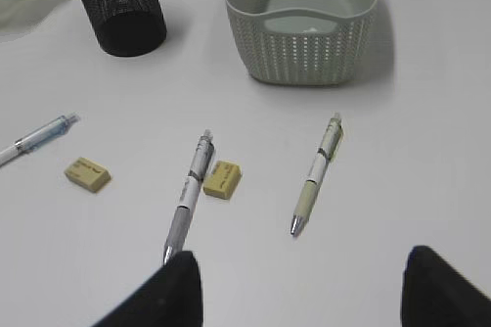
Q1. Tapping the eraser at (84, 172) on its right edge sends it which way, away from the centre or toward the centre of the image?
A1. Away from the centre.

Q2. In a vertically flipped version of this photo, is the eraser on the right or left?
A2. Left.

